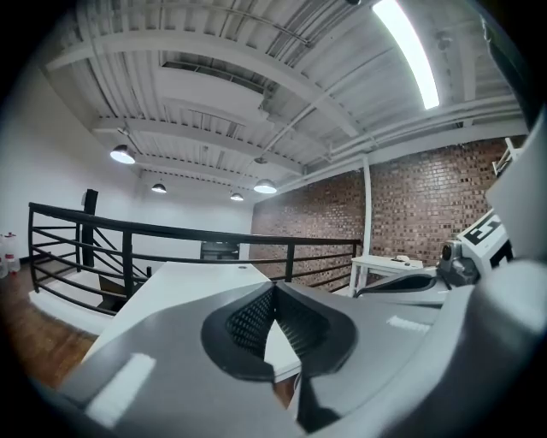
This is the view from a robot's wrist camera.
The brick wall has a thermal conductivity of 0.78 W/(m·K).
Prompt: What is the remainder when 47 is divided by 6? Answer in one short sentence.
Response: The remainder is 5.

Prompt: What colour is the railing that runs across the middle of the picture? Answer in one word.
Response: Black

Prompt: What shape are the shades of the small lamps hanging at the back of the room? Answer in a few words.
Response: Round and dome-like

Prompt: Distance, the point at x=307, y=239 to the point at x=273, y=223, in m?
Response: 3.48

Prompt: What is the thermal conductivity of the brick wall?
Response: The brick wall's thermal conductivity is 0.78 W/(m·K).

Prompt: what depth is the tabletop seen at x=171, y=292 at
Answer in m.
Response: 0.38

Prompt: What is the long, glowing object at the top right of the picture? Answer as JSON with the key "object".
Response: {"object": "ceiling light"}

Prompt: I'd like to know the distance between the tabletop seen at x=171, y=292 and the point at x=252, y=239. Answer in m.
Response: 0.74

